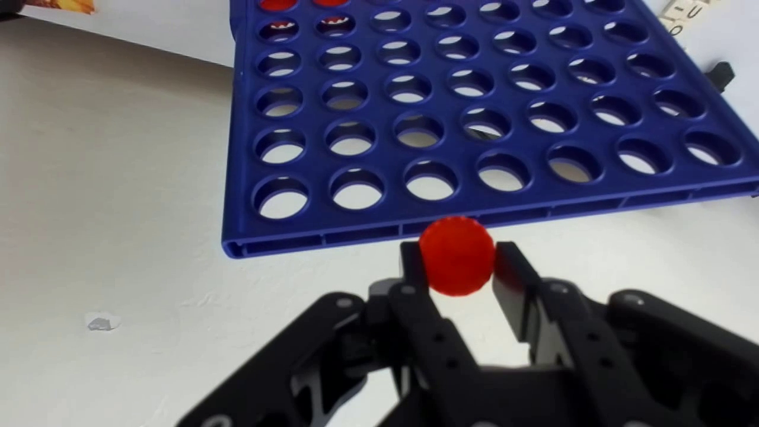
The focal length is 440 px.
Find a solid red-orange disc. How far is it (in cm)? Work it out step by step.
Position in the image: (457, 247)
Edges: (449, 217), (468, 294)
Size in the image = √((468 − 449)² + (294 − 217)²) = 79 px
Real size ≈ 2.9 cm
Depth = focal length × real size ÷ size in the image = 440 × 2.9 ÷ 79 = 16.2 cm
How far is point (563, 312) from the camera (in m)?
0.111
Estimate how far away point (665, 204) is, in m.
0.207
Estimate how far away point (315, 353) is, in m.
0.099
